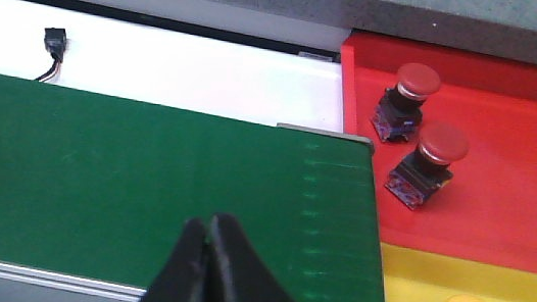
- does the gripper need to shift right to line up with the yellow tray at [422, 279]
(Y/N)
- Y
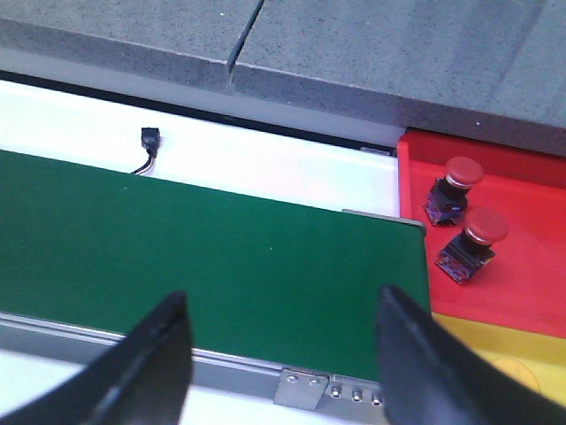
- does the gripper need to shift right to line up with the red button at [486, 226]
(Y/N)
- Y
